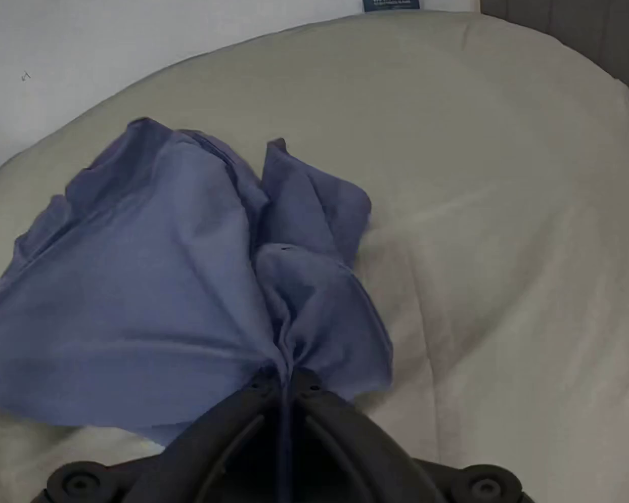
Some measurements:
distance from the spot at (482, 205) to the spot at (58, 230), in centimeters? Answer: Close to 44.7 centimeters.
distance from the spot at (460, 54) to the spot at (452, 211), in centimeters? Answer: Close to 35.7 centimeters.
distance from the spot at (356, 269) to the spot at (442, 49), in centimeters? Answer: Close to 45.0 centimeters.
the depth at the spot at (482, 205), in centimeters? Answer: 20.8 centimeters from the camera.
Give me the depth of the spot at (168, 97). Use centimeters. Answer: The depth is 49.9 centimeters.
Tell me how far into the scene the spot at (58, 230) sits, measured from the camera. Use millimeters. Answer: The depth is 253 millimeters.
